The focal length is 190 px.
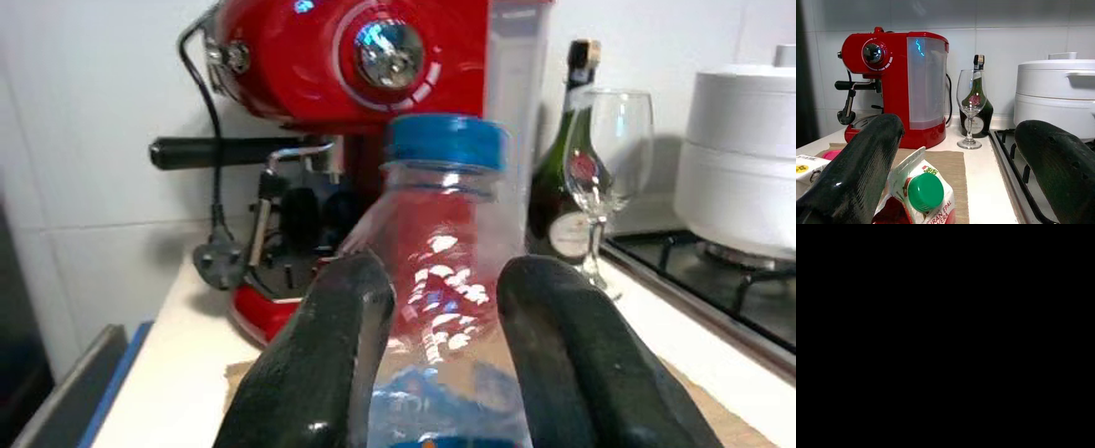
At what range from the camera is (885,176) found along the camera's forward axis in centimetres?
7.9

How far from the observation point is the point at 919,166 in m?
0.18

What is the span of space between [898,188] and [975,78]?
1.177 ft

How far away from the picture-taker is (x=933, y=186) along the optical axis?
0.16 metres

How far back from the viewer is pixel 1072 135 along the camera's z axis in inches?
2.89

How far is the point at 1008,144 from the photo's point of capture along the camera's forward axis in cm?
46.1

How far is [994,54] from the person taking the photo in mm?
607

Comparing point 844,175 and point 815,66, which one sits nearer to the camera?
point 844,175

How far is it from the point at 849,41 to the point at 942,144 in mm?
335

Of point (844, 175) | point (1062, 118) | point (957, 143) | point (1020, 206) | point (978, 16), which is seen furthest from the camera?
point (978, 16)

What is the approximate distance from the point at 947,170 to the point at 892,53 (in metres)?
0.28

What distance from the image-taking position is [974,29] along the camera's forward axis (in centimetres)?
60.2

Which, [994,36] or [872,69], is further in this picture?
[994,36]

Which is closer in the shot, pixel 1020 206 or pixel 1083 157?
pixel 1083 157

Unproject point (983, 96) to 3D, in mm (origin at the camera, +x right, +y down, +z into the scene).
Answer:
(95, -32, 468)

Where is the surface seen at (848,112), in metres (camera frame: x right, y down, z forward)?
(-0.254, 0.008, 0.488)

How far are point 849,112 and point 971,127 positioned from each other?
32.4 cm

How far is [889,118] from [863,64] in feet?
1.30

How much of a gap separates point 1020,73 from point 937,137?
0.853 feet

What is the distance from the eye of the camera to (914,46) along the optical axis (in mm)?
419

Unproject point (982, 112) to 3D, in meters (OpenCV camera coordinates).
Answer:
(0.100, 0.007, 0.516)

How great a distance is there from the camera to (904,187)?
0.481 ft

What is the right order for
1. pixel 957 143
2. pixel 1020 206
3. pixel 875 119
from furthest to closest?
pixel 957 143, pixel 1020 206, pixel 875 119
